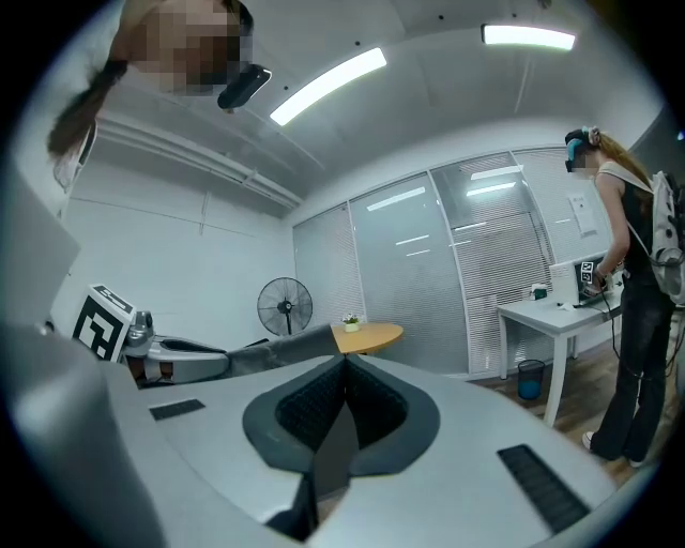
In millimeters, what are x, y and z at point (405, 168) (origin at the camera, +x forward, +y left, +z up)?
(1765, -768, 1369)

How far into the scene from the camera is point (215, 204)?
1725mm

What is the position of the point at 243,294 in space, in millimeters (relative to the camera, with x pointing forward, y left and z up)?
(1916, 1337, -252)

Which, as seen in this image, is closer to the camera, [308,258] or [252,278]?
[252,278]

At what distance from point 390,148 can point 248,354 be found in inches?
103.94

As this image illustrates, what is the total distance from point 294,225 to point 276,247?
48.2 cm

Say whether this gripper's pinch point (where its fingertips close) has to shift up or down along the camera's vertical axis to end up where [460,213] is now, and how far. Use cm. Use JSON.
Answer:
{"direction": "up", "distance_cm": 72.3}

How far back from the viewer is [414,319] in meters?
1.63

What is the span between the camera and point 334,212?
2.22 metres

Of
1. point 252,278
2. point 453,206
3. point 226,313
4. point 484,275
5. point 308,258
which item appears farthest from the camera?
point 308,258

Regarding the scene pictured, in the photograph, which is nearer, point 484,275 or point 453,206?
point 484,275

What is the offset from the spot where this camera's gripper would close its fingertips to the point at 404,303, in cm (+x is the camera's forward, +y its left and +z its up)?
(158.9, -65.6, -25.1)

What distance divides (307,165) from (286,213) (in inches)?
38.81

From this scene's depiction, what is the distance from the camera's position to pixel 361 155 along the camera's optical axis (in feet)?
6.80

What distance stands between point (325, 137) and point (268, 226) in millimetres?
1725

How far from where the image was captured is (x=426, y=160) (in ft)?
5.36

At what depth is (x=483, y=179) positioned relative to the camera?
4.322 feet

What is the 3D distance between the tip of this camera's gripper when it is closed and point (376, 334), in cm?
121.0

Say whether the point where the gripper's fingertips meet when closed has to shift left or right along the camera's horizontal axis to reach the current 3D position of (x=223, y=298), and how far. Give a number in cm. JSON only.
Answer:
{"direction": "left", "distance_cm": 147.5}

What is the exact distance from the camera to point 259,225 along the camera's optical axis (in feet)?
7.57

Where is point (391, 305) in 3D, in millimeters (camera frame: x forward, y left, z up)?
(1762, -522, -336)

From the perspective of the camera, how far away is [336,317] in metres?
2.09

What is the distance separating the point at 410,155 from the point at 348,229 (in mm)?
1301

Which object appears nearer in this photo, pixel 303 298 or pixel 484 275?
pixel 484 275

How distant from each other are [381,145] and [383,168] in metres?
0.45

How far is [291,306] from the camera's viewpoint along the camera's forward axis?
6.898ft

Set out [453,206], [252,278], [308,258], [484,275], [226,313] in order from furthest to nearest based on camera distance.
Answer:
[308,258] > [252,278] > [226,313] > [453,206] > [484,275]
